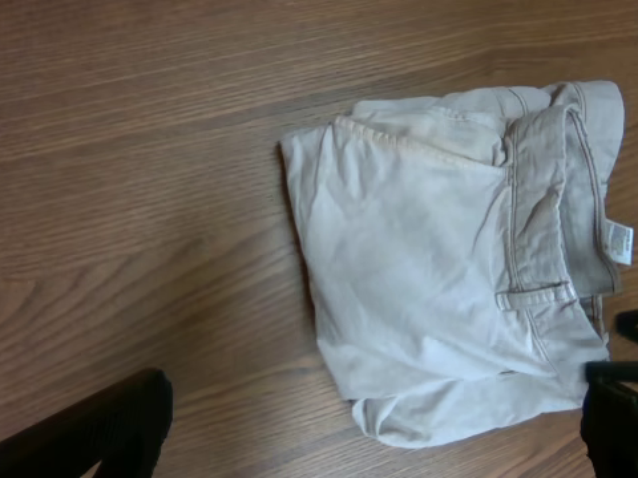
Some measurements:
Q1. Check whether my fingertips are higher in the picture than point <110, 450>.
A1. Yes.

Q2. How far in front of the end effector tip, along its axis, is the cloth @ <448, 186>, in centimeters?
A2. I'd say 25.1 centimeters.

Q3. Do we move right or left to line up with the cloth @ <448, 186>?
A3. Right!

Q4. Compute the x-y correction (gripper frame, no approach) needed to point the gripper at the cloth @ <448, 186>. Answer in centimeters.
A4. Move 5.3 centimeters right and 3.9 centimeters down.

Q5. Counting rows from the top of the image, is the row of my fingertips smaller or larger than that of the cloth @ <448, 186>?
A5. The row number is larger for the fingertips.

